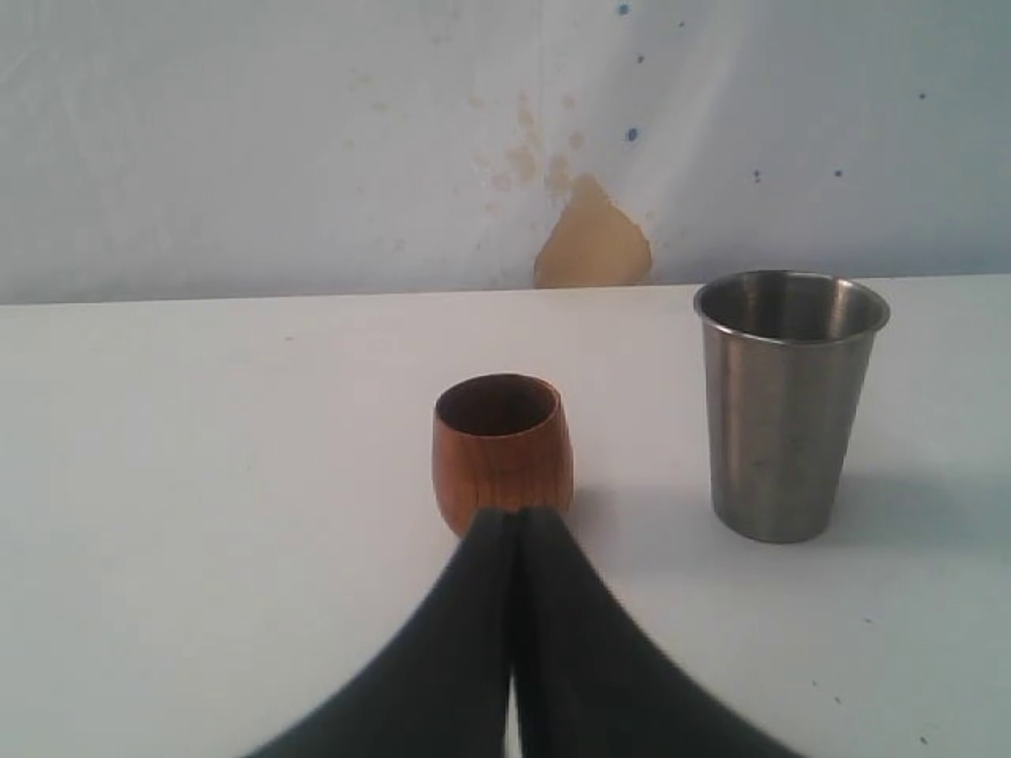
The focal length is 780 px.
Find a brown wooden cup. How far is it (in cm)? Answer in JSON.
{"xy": [501, 450], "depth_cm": 38.3}
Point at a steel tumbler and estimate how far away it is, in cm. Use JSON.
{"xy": [785, 403], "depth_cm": 35.7}
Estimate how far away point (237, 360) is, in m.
0.67
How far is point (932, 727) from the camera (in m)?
0.30
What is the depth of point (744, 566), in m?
0.39
